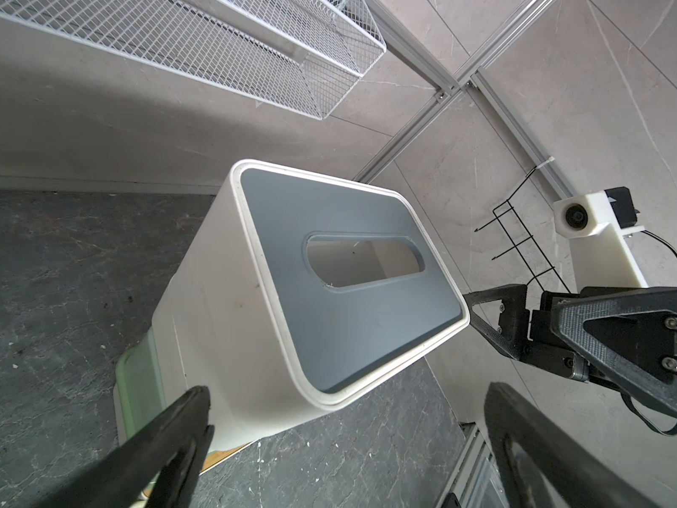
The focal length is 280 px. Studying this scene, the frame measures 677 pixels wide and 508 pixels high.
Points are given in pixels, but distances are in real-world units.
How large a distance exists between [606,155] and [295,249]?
0.706m

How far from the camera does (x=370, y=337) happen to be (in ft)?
0.472

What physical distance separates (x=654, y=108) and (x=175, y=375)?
32.15 inches

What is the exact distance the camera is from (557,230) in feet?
0.765

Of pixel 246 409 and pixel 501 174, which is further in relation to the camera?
pixel 501 174

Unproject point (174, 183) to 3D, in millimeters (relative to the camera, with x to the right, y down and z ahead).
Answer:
(-310, -125, 548)

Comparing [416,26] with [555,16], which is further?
[555,16]

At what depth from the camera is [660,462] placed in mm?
545

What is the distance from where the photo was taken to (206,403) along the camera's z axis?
9.6cm

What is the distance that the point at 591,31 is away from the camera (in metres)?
0.528

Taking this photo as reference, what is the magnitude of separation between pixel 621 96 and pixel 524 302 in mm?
556

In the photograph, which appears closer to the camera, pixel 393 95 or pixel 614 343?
pixel 614 343

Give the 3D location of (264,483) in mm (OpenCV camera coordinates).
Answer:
(-103, 299, 413)

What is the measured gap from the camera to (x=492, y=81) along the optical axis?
644 millimetres

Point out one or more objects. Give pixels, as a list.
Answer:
- grey slotted lid (340, 286)

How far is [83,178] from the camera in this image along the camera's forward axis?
0.457 m

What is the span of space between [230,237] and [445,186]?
71.8cm

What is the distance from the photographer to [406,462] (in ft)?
1.896
